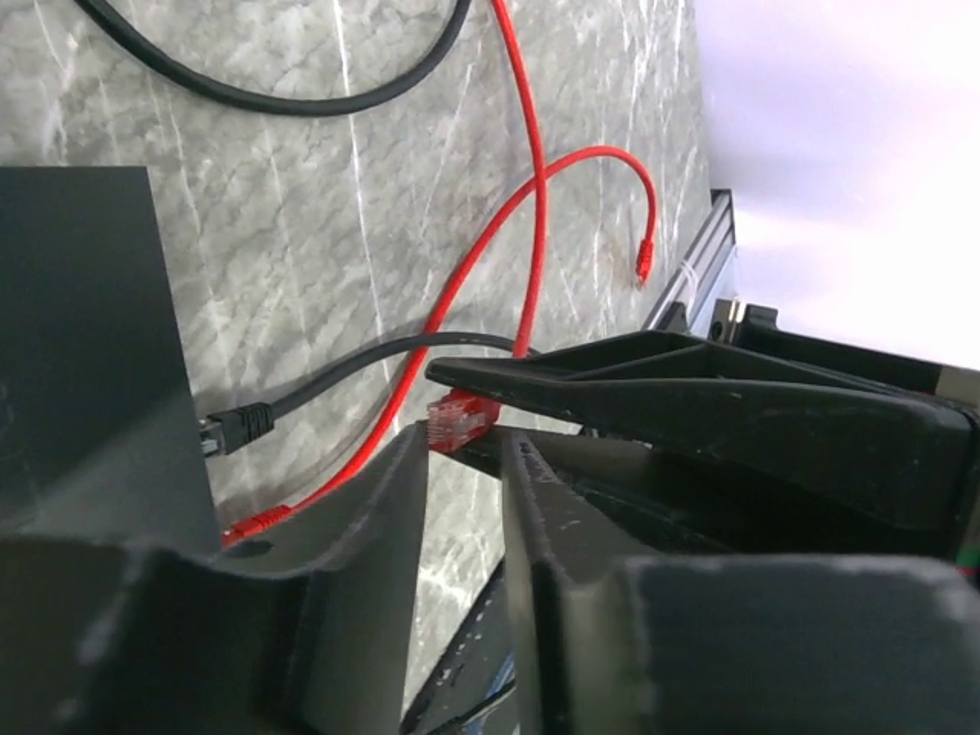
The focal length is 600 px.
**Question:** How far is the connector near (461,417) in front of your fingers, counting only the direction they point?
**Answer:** About 0.8 centimeters.

